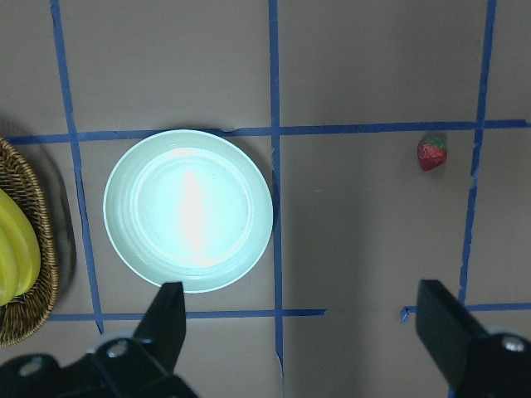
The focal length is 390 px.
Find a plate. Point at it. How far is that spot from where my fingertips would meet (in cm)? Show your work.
Where the fingertips would meet: at (300, 291), depth: about 15.9 cm
Plate: at (188, 206), depth: about 46.7 cm
Forward = object depth - fingertip depth = 46.7 - 15.9 = 30.8 cm
Right of the fingertips: about -11.2 cm
Down from the fingertips: about -2.8 cm
Distance = sqrt(forward^2 + right^2 + down^2) = sqrt(30.8^2 + (-11.2)^2 + (-2.8)^2) = 32.9 cm
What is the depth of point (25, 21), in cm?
42.5
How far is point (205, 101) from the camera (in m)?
0.45
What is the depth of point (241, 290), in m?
0.50
